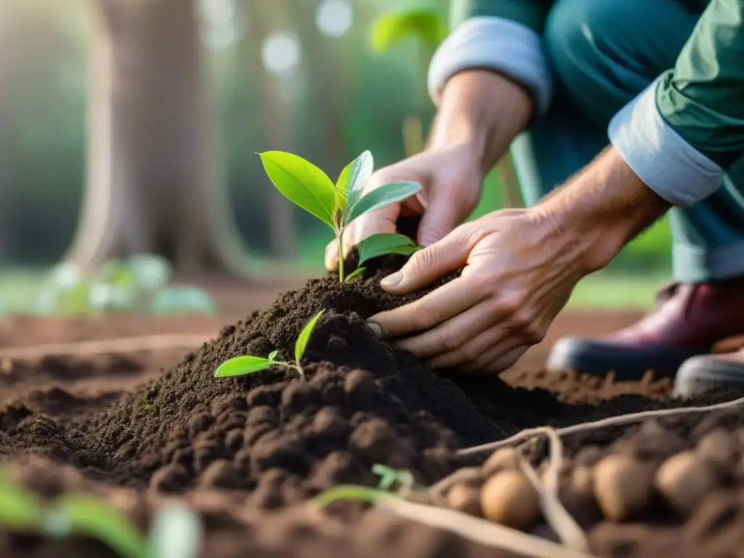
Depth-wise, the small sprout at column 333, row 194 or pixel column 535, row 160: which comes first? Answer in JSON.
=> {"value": "small sprout at column 333, row 194"}
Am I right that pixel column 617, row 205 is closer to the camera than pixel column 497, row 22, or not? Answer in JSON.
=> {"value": true}
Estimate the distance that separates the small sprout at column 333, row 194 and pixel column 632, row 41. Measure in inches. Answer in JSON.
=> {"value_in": 15.9}
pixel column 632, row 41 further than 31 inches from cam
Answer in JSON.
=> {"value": true}
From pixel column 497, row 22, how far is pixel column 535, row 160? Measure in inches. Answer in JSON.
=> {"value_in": 6.4}
